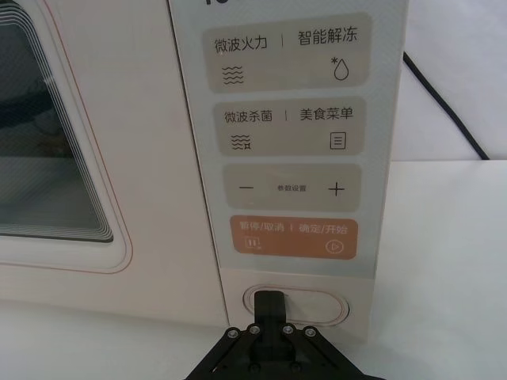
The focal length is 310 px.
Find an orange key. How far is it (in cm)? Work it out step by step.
Pixel: (291, 237)
Edge pixels: (232, 235), (357, 239)
Size in the image = √((357 − 232)² + (239 − 235)²) = 125 px
Physical size ≈ 5.8 cm
Depth = focal length × physical size / size in the image = 310 × 5.8 / 125 = 14.4 cm
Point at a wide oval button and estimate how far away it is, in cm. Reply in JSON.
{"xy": [317, 308], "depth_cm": 16.4}
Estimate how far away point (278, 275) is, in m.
0.161
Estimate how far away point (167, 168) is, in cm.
14.1
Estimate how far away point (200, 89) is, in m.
0.119
